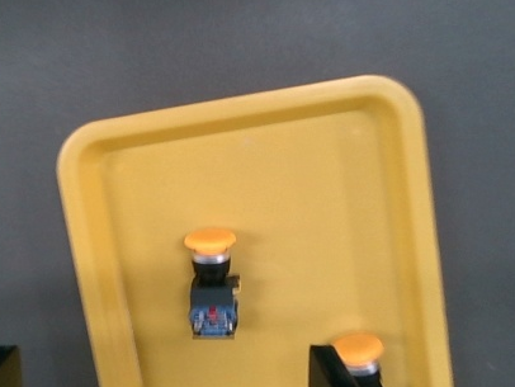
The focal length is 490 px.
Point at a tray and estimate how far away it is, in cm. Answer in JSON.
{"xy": [311, 177], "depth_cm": 38.2}
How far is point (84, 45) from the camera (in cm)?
39.1
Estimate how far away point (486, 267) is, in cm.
37.6
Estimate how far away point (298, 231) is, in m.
0.388
